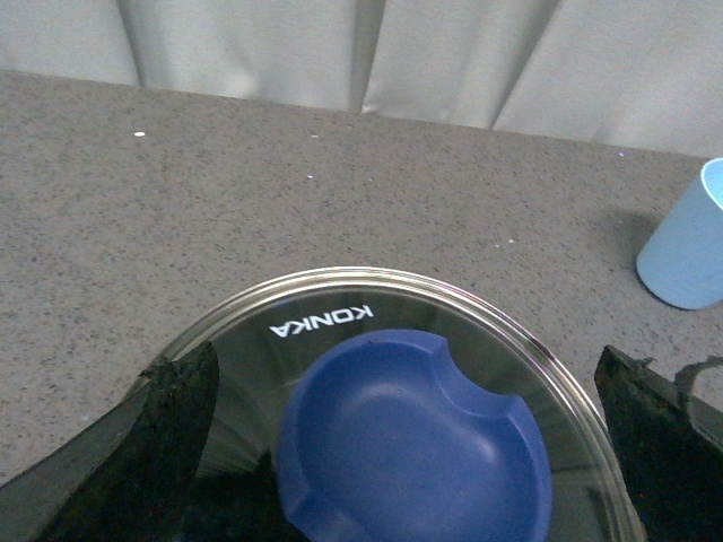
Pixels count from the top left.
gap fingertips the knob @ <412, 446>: 19 mm.
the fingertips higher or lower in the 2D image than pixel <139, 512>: Higher.
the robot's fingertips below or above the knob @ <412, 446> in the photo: Above.
